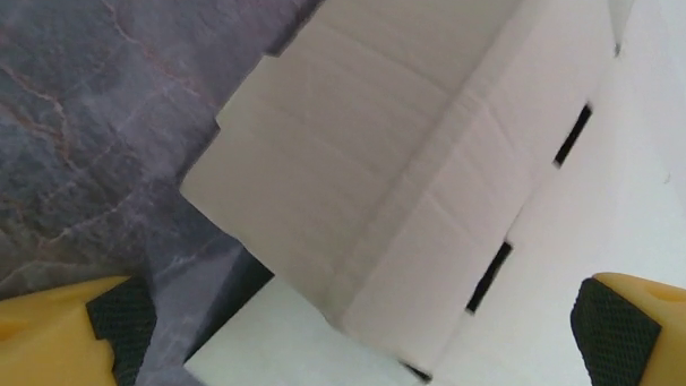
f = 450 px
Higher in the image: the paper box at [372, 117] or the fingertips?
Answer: The paper box at [372, 117].
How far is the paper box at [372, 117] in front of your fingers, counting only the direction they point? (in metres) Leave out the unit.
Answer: 0.011
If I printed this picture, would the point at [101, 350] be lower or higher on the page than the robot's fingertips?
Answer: Lower.
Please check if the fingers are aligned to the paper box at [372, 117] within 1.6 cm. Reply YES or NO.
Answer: NO.
